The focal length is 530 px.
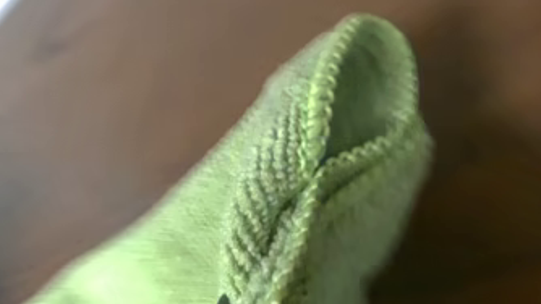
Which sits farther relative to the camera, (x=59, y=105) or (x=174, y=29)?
(x=59, y=105)

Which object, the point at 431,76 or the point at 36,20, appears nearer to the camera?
the point at 431,76

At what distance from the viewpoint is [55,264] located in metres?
0.231

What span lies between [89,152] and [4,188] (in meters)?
0.097

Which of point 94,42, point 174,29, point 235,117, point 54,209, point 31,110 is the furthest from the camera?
point 31,110

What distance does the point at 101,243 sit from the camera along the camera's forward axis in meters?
0.209

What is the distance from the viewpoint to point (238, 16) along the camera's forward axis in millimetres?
192

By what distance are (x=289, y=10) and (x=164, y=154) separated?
7.1cm

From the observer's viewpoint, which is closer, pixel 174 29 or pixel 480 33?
pixel 480 33

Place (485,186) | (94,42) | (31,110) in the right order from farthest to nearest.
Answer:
1. (31,110)
2. (94,42)
3. (485,186)

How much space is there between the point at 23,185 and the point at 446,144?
0.240 meters

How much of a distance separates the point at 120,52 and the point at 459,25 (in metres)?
0.171

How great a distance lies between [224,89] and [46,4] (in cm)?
23.7

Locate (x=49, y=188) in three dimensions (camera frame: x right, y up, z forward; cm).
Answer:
(-11.1, -1.8, 25.9)

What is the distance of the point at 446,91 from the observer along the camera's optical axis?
0.410 ft

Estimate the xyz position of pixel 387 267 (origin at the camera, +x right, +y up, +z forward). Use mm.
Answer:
(27, -27, 123)

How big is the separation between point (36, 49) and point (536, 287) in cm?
32.9

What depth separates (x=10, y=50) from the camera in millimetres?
381

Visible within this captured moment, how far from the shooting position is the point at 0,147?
32.7 cm

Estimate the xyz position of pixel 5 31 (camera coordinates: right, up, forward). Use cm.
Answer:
(-21.3, 9.7, 41.0)

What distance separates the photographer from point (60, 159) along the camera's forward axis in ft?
0.854

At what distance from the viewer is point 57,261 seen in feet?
0.756

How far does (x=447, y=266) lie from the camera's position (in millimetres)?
113
